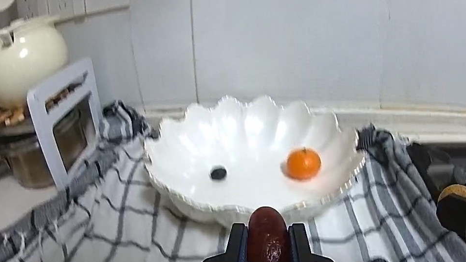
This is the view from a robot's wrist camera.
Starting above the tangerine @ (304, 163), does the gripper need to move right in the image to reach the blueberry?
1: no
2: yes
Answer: 1
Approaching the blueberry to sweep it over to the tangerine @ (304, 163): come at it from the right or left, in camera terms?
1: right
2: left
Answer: 2
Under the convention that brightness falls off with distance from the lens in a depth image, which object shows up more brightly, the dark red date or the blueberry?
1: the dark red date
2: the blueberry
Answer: 1
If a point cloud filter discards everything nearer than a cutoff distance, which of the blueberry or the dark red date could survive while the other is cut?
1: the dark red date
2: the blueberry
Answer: 2
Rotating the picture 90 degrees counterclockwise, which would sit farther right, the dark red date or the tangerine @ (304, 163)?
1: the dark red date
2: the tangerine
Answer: 1
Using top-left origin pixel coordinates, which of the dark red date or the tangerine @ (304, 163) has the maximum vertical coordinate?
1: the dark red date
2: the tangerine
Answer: 1
